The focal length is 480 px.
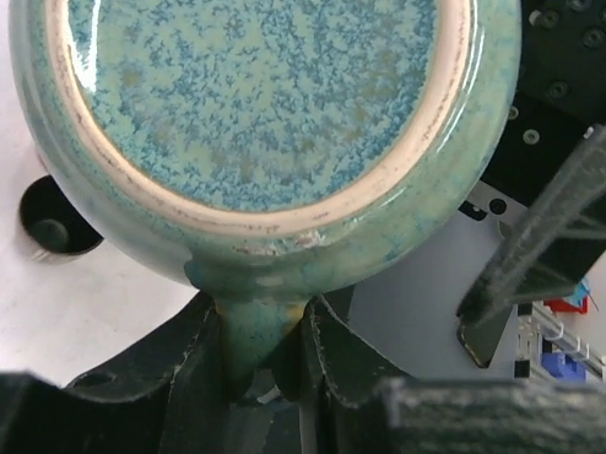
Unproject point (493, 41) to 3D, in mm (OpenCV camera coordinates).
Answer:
(35, -34, 90)

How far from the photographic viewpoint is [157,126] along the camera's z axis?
0.280ft

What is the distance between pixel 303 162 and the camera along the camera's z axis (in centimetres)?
8.3

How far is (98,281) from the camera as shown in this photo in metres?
0.440

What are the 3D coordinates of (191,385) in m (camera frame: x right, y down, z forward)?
(-0.016, 0.023, 0.069)

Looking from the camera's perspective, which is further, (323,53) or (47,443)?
(323,53)

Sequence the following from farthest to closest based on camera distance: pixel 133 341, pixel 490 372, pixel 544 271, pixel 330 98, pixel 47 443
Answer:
1. pixel 490 372
2. pixel 133 341
3. pixel 544 271
4. pixel 330 98
5. pixel 47 443

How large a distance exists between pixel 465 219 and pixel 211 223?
32.32 inches

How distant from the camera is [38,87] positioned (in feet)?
0.285

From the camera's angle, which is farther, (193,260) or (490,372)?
(490,372)

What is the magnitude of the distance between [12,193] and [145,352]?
1.326 feet

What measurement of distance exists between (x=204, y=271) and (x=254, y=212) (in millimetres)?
18

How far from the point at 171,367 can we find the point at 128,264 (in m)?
0.411

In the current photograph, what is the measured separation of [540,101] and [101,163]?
0.471ft

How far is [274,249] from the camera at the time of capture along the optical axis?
8.6 centimetres

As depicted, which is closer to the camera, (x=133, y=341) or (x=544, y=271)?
(x=544, y=271)

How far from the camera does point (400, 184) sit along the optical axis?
0.084 m

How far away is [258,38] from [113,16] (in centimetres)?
2.7

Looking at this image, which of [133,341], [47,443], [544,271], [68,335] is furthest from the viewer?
[133,341]

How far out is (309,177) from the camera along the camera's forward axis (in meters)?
0.083

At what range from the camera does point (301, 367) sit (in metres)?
0.080

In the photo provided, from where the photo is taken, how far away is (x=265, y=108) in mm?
84

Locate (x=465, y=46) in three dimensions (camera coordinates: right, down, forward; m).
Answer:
(0.029, -0.032, 0.086)
